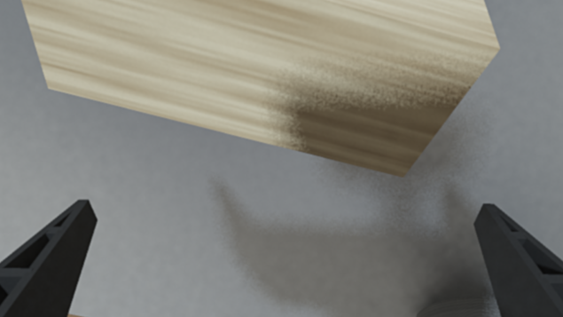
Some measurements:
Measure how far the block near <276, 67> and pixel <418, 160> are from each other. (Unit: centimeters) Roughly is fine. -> Around 11 cm
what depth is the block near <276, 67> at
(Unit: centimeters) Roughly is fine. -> Around 9 cm
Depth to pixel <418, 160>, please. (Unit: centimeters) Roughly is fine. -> Around 18 cm
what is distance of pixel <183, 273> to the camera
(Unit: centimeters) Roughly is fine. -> Around 31 cm
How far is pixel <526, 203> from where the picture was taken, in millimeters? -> Around 191 mm
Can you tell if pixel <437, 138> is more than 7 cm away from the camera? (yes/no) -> Yes
